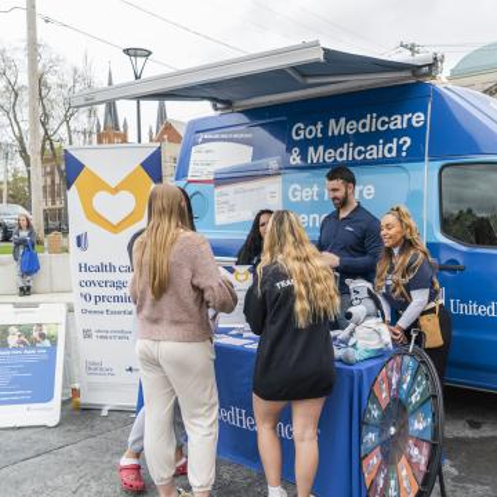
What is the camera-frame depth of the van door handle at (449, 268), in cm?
444.1
